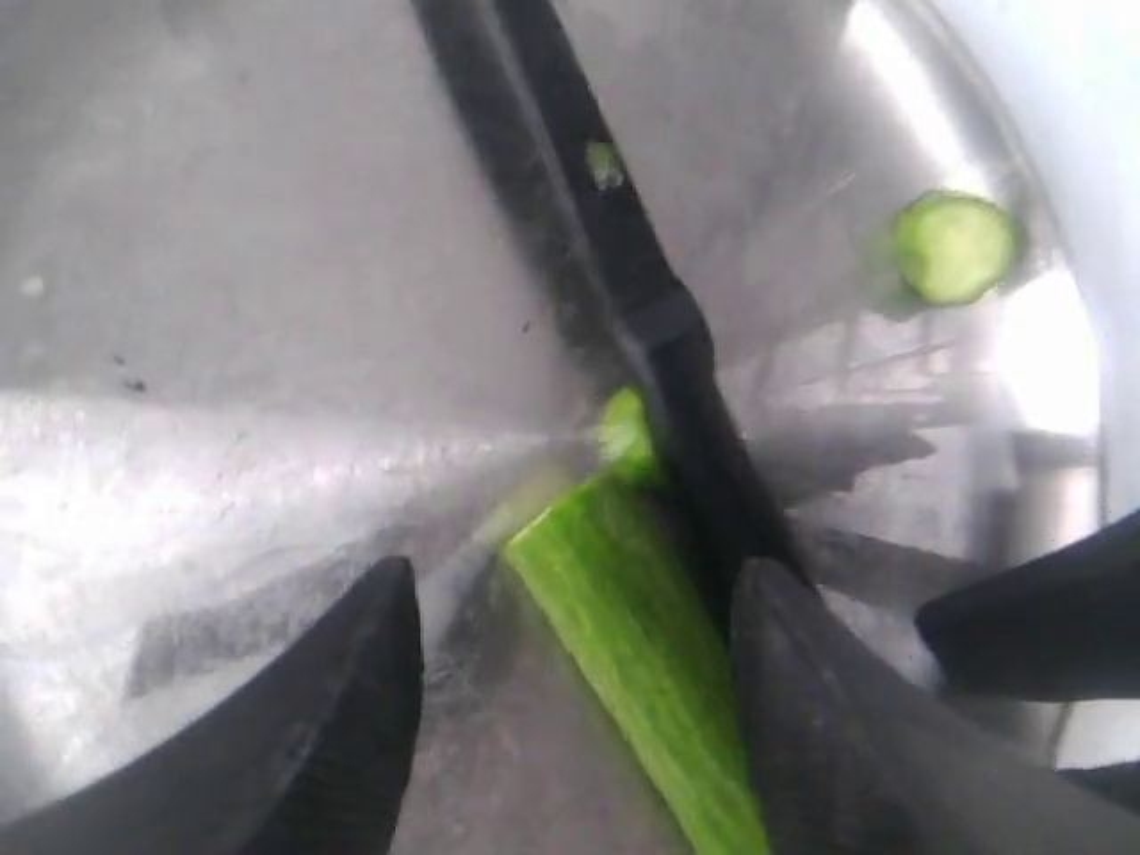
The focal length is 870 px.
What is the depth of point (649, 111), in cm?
19.9
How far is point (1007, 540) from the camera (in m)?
0.208
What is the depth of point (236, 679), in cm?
15.1
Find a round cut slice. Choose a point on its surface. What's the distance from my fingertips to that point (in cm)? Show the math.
Where the fingertips would meet: at (579, 621), depth ≈ 12.0 cm
Round cut slice: at (953, 246), depth ≈ 21.1 cm
Forward = object depth − fingertip depth = 21.1 − 12.0 = 9.1 cm
Right of the fingertips ≈ 9.1 cm
Down from the fingertips ≈ -6.6 cm
Total distance = √(forward² + right² + down²) = √(9.1² + 9.1² + (-6.6)²) = 14.5 cm
